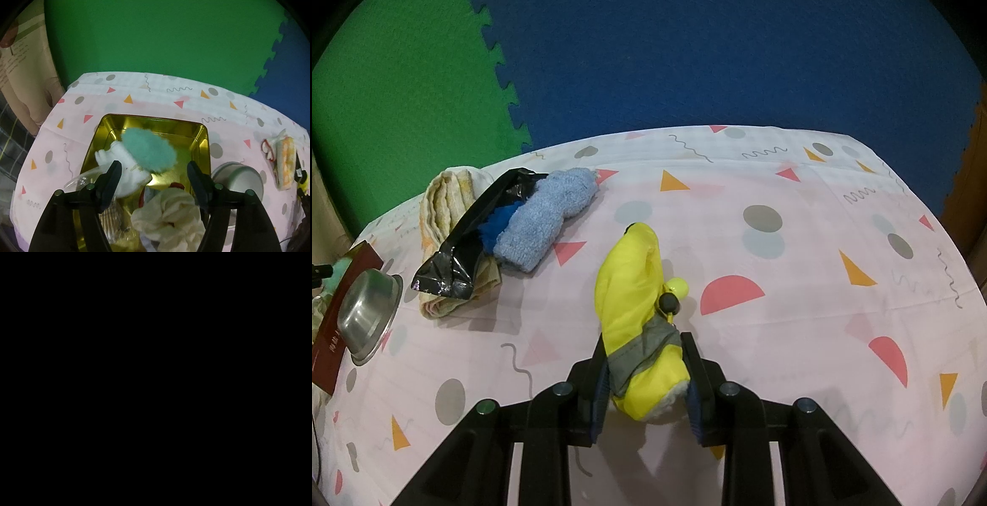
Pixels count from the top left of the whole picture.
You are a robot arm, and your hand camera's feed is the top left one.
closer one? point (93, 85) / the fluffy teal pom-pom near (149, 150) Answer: The fluffy teal pom-pom near (149, 150) is closer to the camera.
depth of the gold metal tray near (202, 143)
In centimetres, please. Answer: That's 17.8 centimetres.
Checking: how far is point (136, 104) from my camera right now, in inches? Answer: Maybe 10.5 inches.
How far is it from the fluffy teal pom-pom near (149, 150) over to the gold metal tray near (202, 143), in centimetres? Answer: 8.5 centimetres
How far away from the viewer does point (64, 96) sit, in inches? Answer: Maybe 11.9 inches.
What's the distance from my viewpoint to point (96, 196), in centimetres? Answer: Close to 6.6 centimetres.
